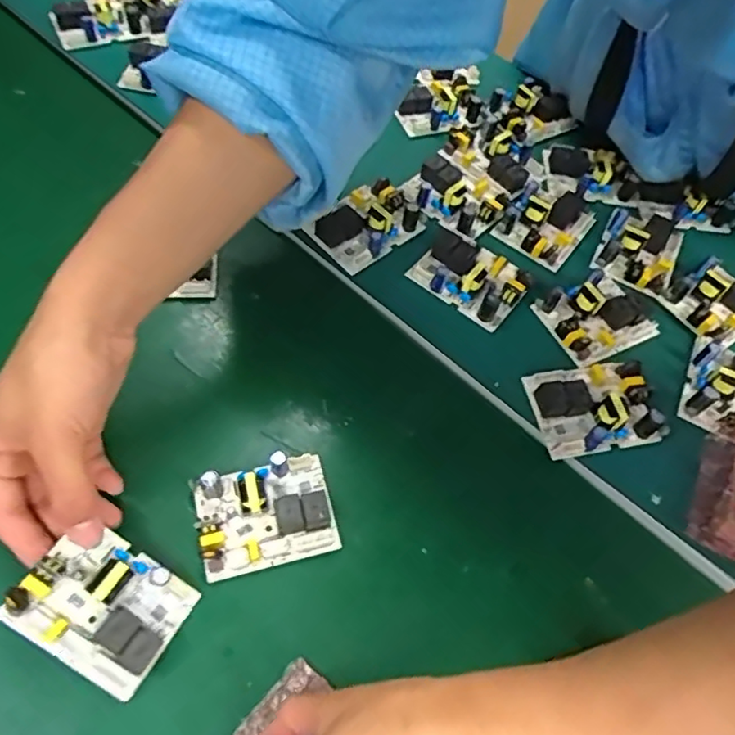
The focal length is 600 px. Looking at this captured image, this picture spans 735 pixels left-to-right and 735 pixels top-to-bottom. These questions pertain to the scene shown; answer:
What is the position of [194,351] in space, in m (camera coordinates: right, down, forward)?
(-0.127, -0.012, 0.436)

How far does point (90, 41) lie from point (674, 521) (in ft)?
2.174

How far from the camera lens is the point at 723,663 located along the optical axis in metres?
0.212

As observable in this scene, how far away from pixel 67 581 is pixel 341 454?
17.1cm

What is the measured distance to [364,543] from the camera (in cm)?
36.5

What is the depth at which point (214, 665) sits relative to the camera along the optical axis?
325mm

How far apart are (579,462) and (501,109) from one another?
0.363 metres

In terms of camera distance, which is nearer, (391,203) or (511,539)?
(511,539)

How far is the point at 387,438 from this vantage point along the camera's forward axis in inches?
16.01

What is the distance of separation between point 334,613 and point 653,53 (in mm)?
454

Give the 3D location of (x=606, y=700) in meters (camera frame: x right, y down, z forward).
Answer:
(0.090, 0.125, 0.224)

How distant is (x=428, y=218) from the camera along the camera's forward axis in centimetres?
47.9

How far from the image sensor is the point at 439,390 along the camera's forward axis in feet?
1.430

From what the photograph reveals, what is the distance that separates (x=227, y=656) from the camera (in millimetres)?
327

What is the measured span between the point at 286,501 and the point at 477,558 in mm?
124

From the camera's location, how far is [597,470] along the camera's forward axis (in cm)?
39.6

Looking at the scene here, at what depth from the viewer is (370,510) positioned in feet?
1.239

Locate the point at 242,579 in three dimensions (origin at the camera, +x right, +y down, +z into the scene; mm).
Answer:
(-73, 124, 348)

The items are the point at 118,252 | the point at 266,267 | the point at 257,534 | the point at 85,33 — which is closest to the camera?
the point at 118,252

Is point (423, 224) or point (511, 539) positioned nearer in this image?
point (511, 539)

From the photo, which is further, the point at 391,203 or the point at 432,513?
the point at 391,203

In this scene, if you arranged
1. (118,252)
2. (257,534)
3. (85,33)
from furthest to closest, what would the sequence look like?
(85,33)
(257,534)
(118,252)

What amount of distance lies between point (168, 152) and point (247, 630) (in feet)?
0.859
